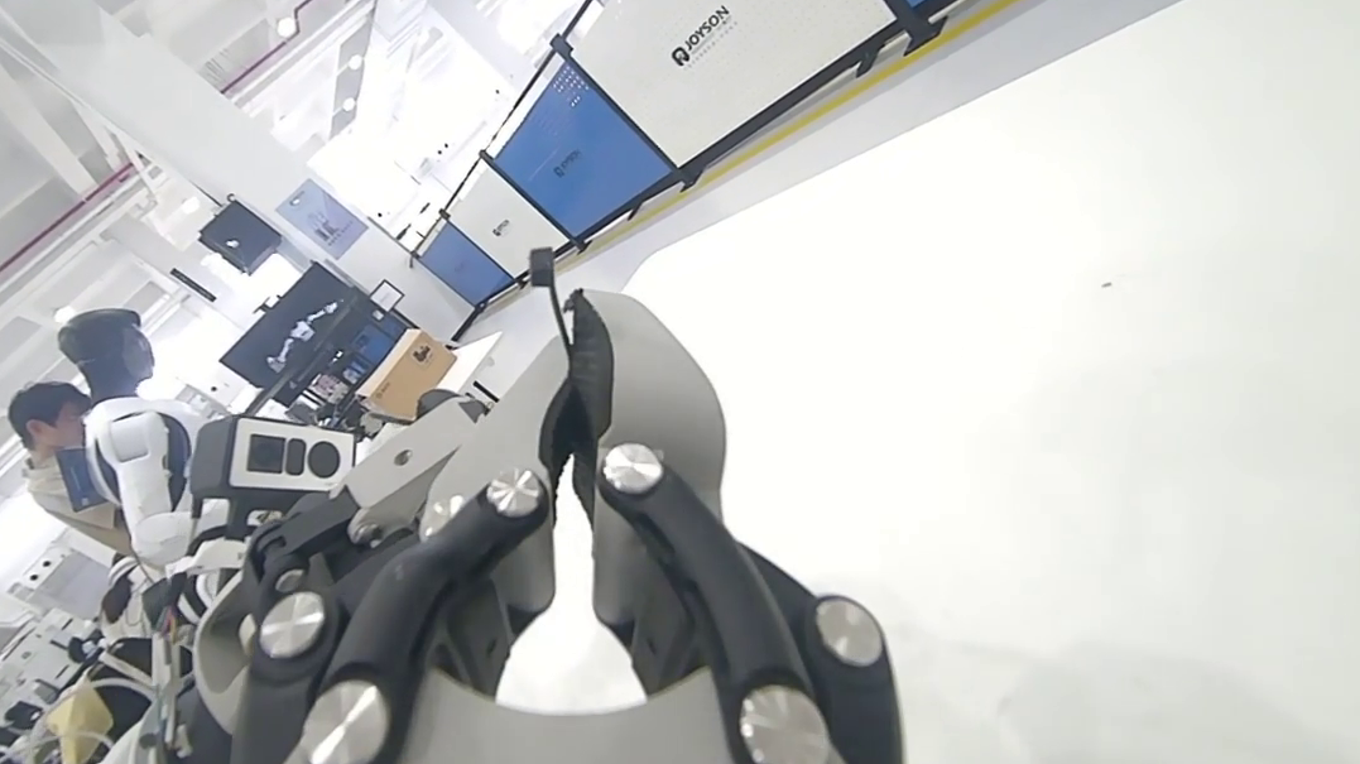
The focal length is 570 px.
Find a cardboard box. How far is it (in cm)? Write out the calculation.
Position in the image: (421, 360)
Edge pixels: (380, 412), (435, 337)
Span in pixels = sqrt((435 - 380)^2 + (412 - 337)^2) = 93 px
Actual span ≈ 26.7 cm
Distance = focal length * actual span / span in pixels = 570 * 26.7 / 93 = 163.6 cm
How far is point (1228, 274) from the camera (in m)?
0.211
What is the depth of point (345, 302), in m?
3.018
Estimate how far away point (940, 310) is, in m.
0.307
